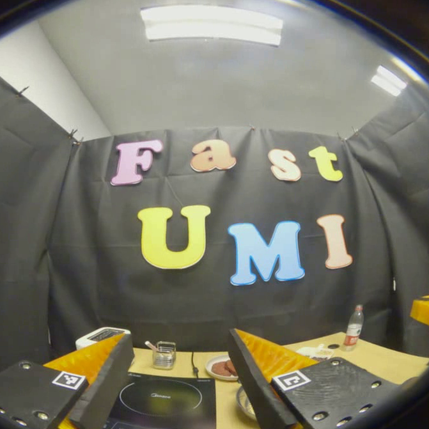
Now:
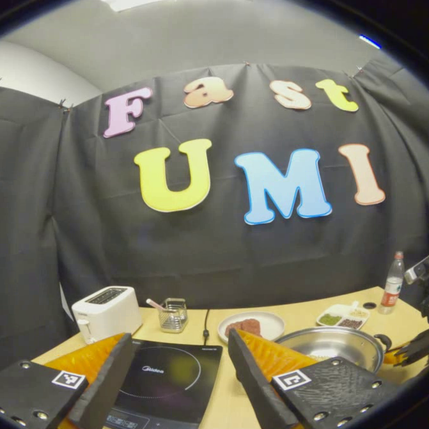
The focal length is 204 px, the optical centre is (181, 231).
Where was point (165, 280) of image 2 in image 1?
[155, 326]
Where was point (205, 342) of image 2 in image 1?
[197, 376]
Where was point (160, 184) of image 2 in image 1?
[160, 242]
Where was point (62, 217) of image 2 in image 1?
[58, 254]
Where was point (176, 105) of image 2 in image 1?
[183, 165]
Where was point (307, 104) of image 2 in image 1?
[297, 175]
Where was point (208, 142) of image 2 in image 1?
[207, 210]
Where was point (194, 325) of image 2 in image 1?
[182, 364]
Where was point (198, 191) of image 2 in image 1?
[193, 254]
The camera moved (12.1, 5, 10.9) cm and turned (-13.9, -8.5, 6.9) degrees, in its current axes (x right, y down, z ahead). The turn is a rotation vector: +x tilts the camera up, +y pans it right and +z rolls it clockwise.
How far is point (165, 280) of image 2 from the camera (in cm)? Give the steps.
Match in image 1: (155, 326)
Lens distortion: too large to triangulate
Estimated depth: about 84.4 cm
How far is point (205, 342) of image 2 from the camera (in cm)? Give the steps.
Match in image 1: (197, 376)
Lens distortion: too large to triangulate
Estimated depth: about 51.6 cm
